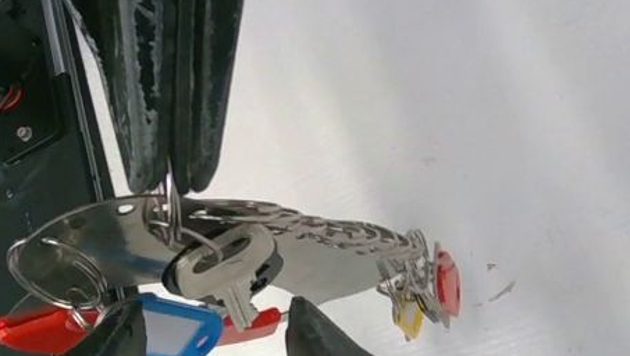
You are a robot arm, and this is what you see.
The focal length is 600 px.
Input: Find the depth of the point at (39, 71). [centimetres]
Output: 53.9
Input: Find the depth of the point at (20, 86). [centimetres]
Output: 53.8
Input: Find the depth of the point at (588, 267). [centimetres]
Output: 36.0
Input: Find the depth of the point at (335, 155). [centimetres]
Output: 42.8
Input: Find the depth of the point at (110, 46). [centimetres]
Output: 10.4
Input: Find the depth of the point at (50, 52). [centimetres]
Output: 54.5
